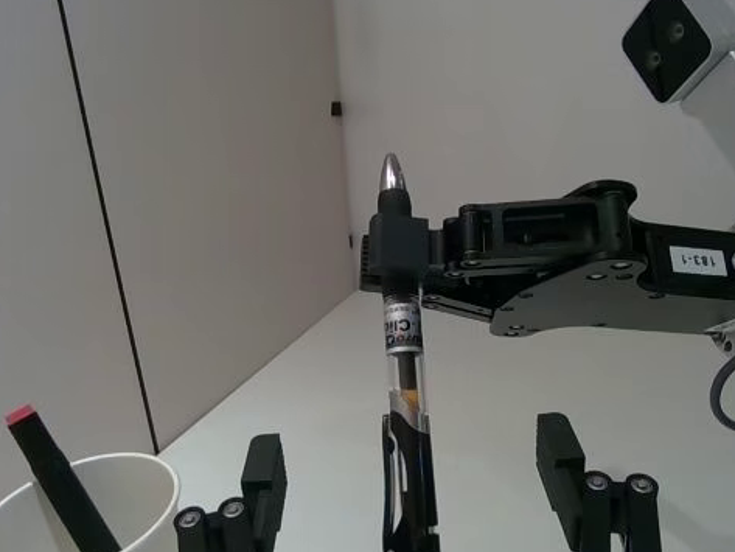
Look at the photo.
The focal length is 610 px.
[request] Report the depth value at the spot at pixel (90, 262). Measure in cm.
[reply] 45.1
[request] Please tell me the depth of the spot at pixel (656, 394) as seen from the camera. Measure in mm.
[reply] 544
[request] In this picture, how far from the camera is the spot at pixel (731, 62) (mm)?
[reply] 259
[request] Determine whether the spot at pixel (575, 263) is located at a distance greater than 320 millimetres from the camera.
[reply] No.
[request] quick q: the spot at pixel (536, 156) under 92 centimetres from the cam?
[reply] Yes.
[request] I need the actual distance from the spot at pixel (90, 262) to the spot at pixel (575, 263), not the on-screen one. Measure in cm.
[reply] 37.4
